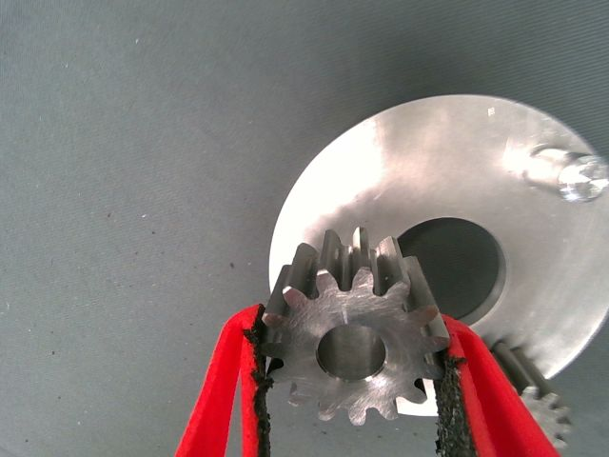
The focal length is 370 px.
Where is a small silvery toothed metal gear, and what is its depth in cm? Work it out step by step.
Position in the image: (356, 333)
Edge pixels: (313, 247), (386, 418)
Size in pixels = sqrt((386 - 313)**2 + (418 - 247)**2) = 186 px
Actual size ~ 4.6 cm
Distance = focal length * actual size / size in pixels = 370 * 4.6 / 186 = 9.2 cm
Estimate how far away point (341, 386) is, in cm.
8.5
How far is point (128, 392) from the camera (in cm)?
17.7
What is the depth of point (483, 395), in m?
0.070
